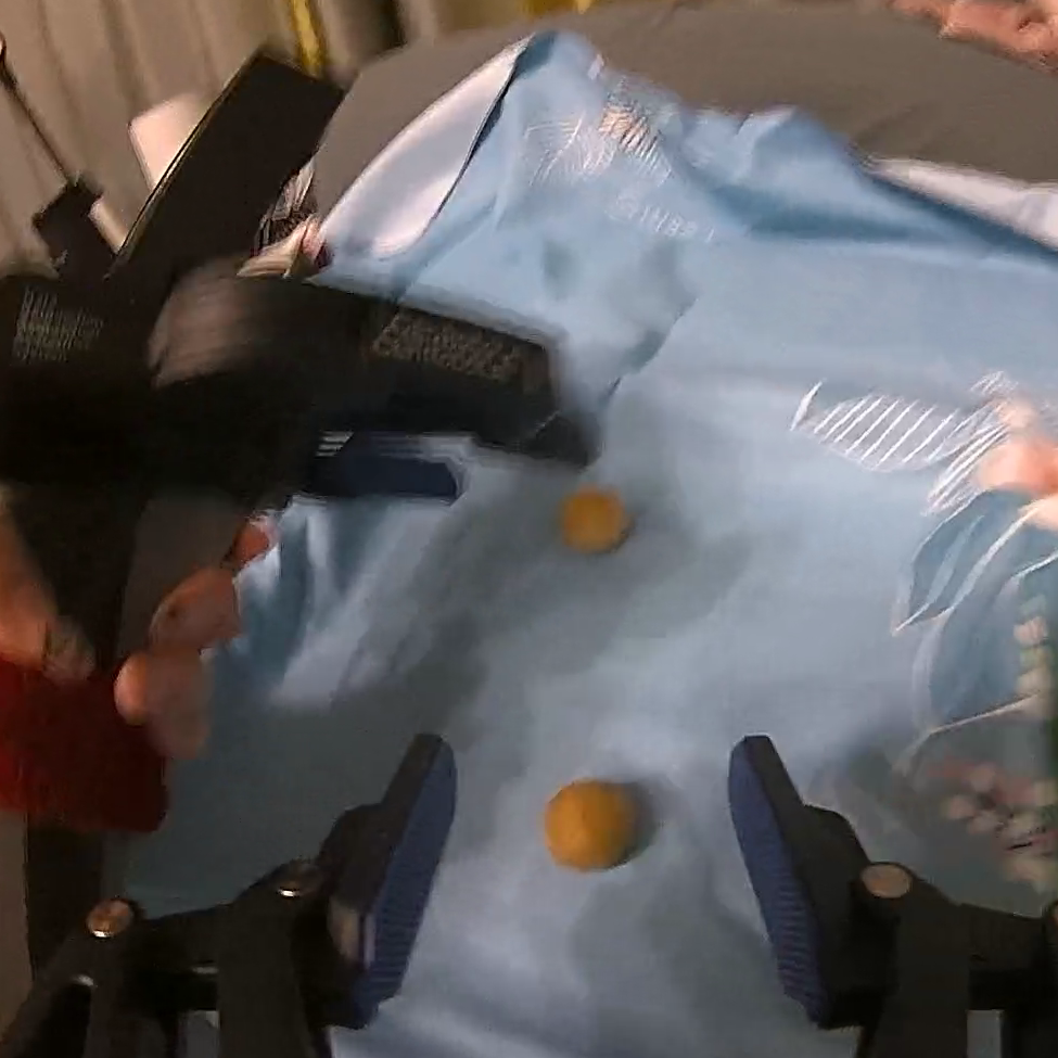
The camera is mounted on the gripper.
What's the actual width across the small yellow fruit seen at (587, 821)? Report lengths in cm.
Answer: Roughly 2.6 cm.
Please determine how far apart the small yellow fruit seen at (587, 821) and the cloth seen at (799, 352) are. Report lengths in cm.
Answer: Roughly 26.9 cm.
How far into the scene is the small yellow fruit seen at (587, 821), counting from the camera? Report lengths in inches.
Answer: Roughly 6.8 in.
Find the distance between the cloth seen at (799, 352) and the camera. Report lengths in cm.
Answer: Roughly 33.0 cm.
